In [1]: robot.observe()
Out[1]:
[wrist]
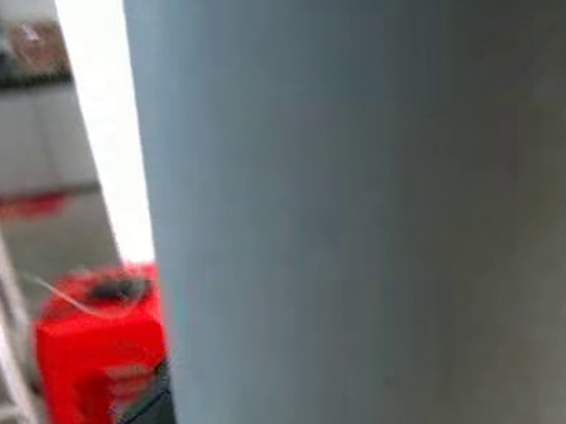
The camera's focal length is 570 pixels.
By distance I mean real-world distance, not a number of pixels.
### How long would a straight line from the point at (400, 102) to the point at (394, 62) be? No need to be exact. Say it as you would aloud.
three millimetres

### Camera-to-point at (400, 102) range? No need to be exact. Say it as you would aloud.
thirty-eight millimetres

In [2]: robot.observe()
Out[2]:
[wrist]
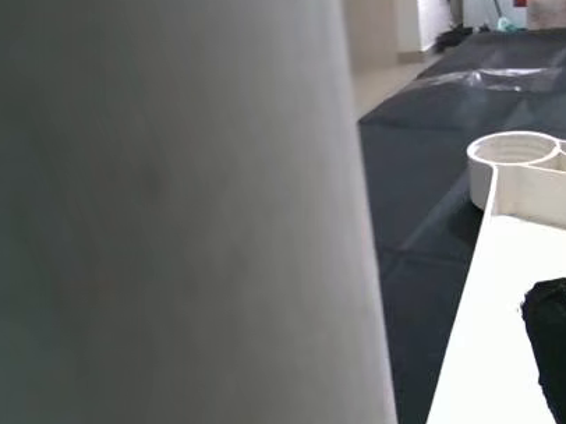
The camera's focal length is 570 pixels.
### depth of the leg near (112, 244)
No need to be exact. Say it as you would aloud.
thirty-nine millimetres

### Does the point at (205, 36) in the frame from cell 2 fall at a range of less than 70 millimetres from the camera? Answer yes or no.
yes

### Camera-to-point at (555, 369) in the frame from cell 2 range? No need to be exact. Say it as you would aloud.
eighty-four millimetres

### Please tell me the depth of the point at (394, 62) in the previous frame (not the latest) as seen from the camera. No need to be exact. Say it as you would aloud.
thirty-seven millimetres

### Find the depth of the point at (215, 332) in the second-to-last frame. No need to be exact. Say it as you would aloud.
forty-nine millimetres

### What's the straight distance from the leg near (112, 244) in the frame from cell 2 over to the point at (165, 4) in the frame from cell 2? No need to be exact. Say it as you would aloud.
sixteen millimetres

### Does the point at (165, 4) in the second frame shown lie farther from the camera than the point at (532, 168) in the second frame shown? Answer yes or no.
no

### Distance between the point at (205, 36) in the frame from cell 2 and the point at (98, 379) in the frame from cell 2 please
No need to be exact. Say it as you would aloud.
twenty-six millimetres

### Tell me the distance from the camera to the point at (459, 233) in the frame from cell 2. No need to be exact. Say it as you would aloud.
three hundred sixty-seven millimetres

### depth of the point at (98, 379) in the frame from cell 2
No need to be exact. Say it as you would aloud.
forty-two millimetres

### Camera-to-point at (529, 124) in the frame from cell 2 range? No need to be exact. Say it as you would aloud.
four hundred ninety-seven millimetres

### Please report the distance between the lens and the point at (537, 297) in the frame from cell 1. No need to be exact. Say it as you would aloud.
forty-one millimetres

